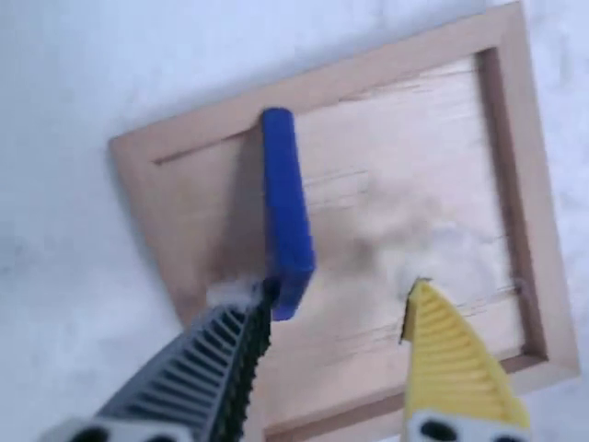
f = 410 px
What's the depth to the tray at pixel [313, 85]? Answer in centimetres. -> 12.1 cm
Is it the case that the point at [159, 384] lies farther from the camera than the point at [392, 280]? Return a boolean. -> false
Distance, the point at [392, 280] to the tray at pixel [313, 85]? Answer in centimetres. -> 6.8 cm
The point at [32, 87]: less than 30 cm from camera? Return a boolean. -> true
Which is nearer in depth, the point at [505, 321] or the point at [178, 371]? -> the point at [178, 371]
Can you tell how far the point at [71, 398] is from the camera? Answer in centimetres. -> 14.2 cm
